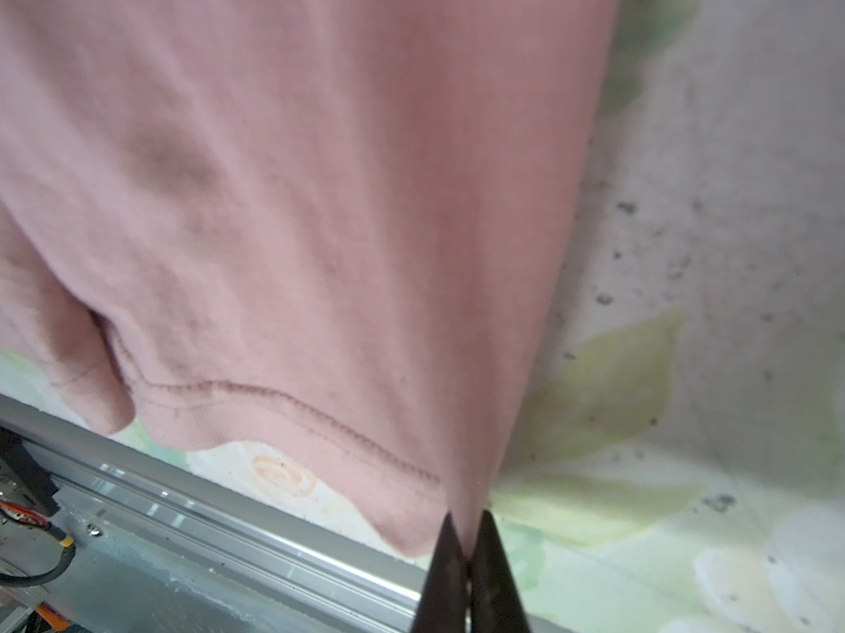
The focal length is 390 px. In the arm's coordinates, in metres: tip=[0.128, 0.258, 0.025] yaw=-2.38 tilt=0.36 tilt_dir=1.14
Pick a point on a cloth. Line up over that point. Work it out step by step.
Cloth: at (252, 151)
Where the gripper would land: (480, 483)
Offset right in the image ~ -0.039 m
Offset up in the image ~ 0.078 m
Image right, in the arm's axes = (cos(yaw), sin(yaw)) = (cos(-2.38), sin(-2.38)) = (-0.724, -0.690)
Image up, in the arm's axes = (-sin(yaw), cos(yaw)) = (0.690, -0.724)
Move = offset right * image right + offset up * image up = -0.039 * (-0.724, -0.690) + 0.078 * (0.690, -0.724) = (0.082, -0.030) m
Goal = tip + move = (0.128, 0.258) + (0.082, -0.030) = (0.210, 0.228) m
Length of the move = sqrt(0.082**2 + (-0.030)**2) = 0.087 m
Lined up to begin with (within 0.02 m)? 0.087 >= 0.02, so no
